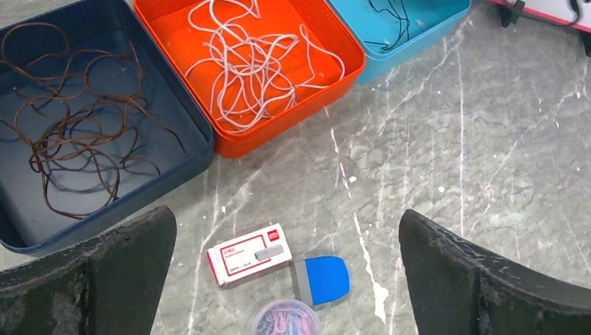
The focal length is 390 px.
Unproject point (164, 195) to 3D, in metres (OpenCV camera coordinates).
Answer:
(-0.127, 0.027, 0.375)

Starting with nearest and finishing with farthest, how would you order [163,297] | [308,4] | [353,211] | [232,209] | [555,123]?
1. [163,297]
2. [232,209]
3. [353,211]
4. [308,4]
5. [555,123]

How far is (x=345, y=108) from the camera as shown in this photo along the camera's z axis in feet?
1.493

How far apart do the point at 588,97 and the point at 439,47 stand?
0.828 feet

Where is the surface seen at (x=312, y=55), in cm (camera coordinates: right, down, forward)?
(2.1, -13.4, 46.3)

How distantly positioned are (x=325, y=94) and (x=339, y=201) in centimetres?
11.5

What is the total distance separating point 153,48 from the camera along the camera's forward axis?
369 millimetres

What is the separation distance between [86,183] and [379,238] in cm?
29.9

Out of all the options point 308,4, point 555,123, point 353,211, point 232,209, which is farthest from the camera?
point 555,123

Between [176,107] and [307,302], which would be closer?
[307,302]

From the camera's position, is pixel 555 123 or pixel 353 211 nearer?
pixel 353 211

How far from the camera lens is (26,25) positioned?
0.333 meters

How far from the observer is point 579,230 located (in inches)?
19.07

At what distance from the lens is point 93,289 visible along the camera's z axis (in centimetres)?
9.1

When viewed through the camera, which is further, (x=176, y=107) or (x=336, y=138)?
(x=336, y=138)

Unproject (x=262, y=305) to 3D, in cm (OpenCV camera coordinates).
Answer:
(-3.2, 13.1, 36.7)

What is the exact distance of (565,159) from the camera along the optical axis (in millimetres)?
514

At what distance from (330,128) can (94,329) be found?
371 mm

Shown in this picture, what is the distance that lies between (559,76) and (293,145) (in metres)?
0.432

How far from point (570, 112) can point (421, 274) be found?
567 millimetres

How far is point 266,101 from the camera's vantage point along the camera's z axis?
400mm

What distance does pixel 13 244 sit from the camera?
0.988 feet

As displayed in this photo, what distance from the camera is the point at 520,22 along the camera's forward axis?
576mm
